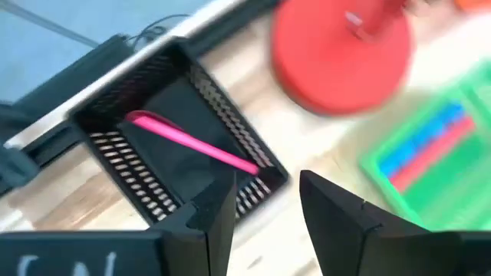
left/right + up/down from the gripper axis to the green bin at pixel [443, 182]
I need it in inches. 8.0 to the right, 3.2 down
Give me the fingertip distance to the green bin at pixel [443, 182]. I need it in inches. 10.3
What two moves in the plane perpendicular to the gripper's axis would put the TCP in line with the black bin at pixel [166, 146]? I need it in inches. 3.6 to the left, 1.4 down
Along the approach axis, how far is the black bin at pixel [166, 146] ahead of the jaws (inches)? 5.3
